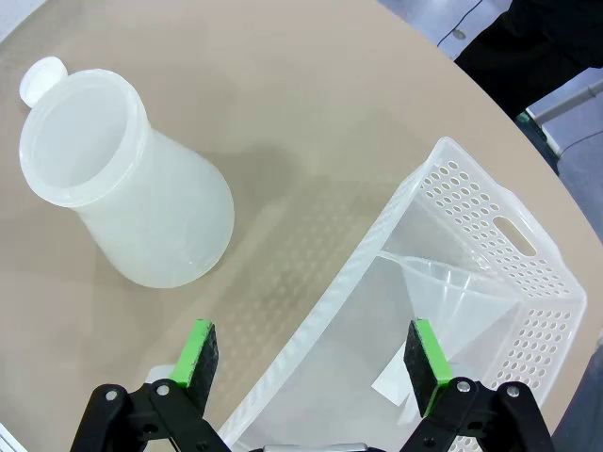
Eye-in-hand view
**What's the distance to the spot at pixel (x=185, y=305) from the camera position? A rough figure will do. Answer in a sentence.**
The spot at pixel (x=185, y=305) lies at roughly 10 in from the camera.

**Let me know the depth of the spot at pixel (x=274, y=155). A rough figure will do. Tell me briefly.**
The spot at pixel (x=274, y=155) sits 11 in from the camera.

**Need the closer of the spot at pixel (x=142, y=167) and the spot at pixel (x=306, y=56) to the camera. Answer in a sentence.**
Between the spot at pixel (x=142, y=167) and the spot at pixel (x=306, y=56), the lens is nearest to the spot at pixel (x=142, y=167).

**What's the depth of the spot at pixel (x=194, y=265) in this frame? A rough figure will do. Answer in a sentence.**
In this image, the depth of the spot at pixel (x=194, y=265) is roughly 9 in.

